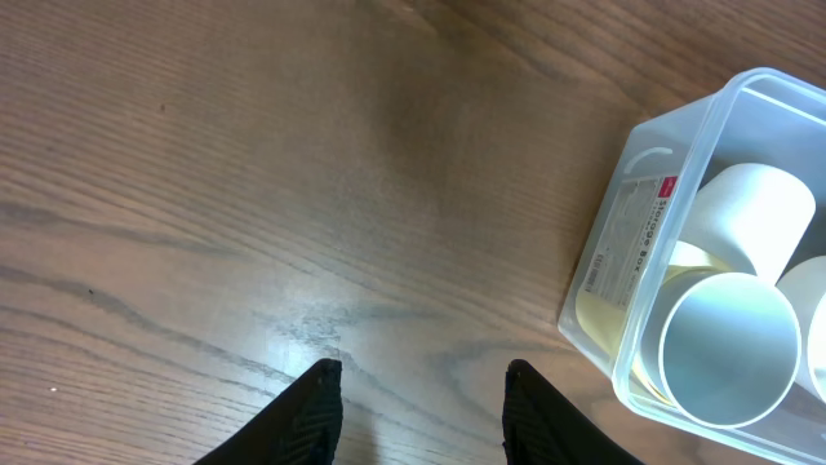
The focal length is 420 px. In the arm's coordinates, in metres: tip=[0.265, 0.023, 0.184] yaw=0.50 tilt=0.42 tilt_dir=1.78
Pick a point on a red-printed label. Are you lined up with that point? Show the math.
Red-printed label: at (669, 181)
Spot straight below the gripper: (378, 269)
Error right in the image ≈ 0.149 m
Error up in the image ≈ 0.056 m
Image right, in the arm's axes = (cos(yaw), sin(yaw)) = (cos(0.50), sin(0.50)) = (0.878, 0.479)
Image up, in the arm's axes = (-sin(yaw), cos(yaw)) = (-0.479, 0.878)
Move = error right × image right + error up × image up = 0.149 × (0.878, 0.479) + 0.056 × (-0.479, 0.878) = (0.104, 0.121) m
Goal = tip + move = (0.265, 0.023) + (0.104, 0.121) = (0.369, 0.144) m
Length of the move = √(0.104² + 0.121²) = 0.160 m
Lined up (within 0.02 m)? 0.160 ≥ 0.02, so no
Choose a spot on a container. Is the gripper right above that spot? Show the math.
Container: at (755, 123)
Spot straight below the gripper: (378, 269)
Error right in the image ≈ 0.206 m
Error up in the image ≈ 0.090 m
Image right, in the arm's axes = (cos(yaw), sin(yaw)) = (cos(0.50), sin(0.50)) = (0.878, 0.479)
Image up, in the arm's axes = (-sin(yaw), cos(yaw)) = (-0.479, 0.878)
Move = error right × image right + error up × image up = 0.206 × (0.878, 0.479) + 0.090 × (-0.479, 0.878) = (0.138, 0.178) m
Goal = tip + move = (0.265, 0.023) + (0.138, 0.178) = (0.403, 0.201) m
Length of the move = √(0.138² + 0.178²) = 0.225 m
Lined up (within 0.02 m)? 0.225 ≥ 0.02, so no
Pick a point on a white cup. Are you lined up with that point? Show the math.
White cup: at (720, 335)
Spot straight below the gripper: (378, 269)
Error right in the image ≈ 0.178 m
Error up in the image ≈ -0.025 m
Image right, in the arm's axes = (cos(yaw), sin(yaw)) = (cos(0.50), sin(0.50)) = (0.878, 0.479)
Image up, in the arm's axes = (-sin(yaw), cos(yaw)) = (-0.479, 0.878)
Move = error right × image right + error up × image up = 0.178 × (0.878, 0.479) + (-0.025) × (-0.479, 0.878) = (0.168, 0.063) m
Goal = tip + move = (0.265, 0.023) + (0.168, 0.063) = (0.433, 0.086) m
Length of the move = √(0.168² + 0.063²) = 0.179 m
Lined up (within 0.02 m)? 0.179 ≥ 0.02, so no
